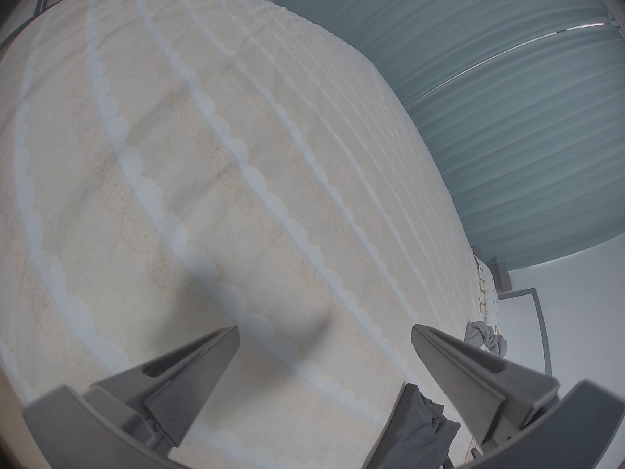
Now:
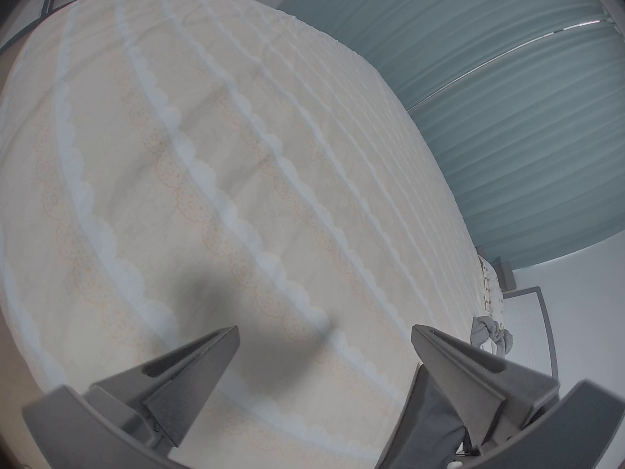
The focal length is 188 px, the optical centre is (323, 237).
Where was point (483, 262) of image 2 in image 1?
[479, 263]
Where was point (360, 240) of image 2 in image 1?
[340, 257]
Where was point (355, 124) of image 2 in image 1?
[344, 122]
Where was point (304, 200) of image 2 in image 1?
[272, 215]
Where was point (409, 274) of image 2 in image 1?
[398, 288]
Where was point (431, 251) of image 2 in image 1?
[424, 258]
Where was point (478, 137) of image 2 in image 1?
[477, 135]
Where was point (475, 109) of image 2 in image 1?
[475, 107]
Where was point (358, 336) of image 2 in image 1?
[333, 365]
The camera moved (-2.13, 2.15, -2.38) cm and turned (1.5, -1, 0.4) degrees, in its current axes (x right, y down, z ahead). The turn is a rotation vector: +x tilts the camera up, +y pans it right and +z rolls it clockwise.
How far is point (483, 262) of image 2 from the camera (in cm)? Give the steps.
Match in image 1: (479, 263)
Lens distortion: too large to triangulate
Estimated depth ≈ 114.9 cm
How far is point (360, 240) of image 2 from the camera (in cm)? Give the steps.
Match in image 1: (340, 257)
Lens distortion: small
Without the rotation = (340, 257) rotated by (-1.5, 1, -0.4) degrees = (344, 262)
Parallax in y = 262 − 240 = 22 px
Pixels from centre = 262 − 237 = 25 px
Depth = (focal length × move down − pixels from centre × move ahead) / parallax = (188 × 2.15 − 25 × (-2.38)) / 22 = (404.2 − (-59.5)) / 22 = 463.7 / 22 = 21.1 cm
